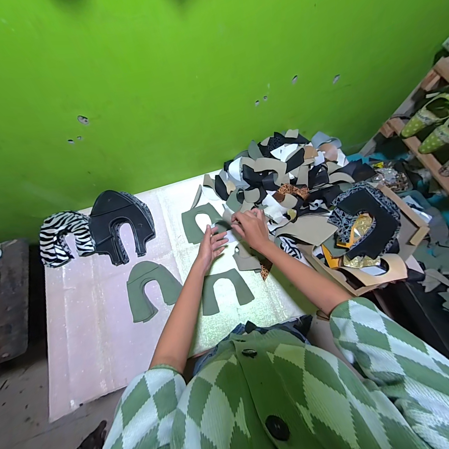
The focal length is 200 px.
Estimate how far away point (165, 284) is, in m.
0.623
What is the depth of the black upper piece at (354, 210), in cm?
60.5
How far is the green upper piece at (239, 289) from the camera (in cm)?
65.3
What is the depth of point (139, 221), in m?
0.636
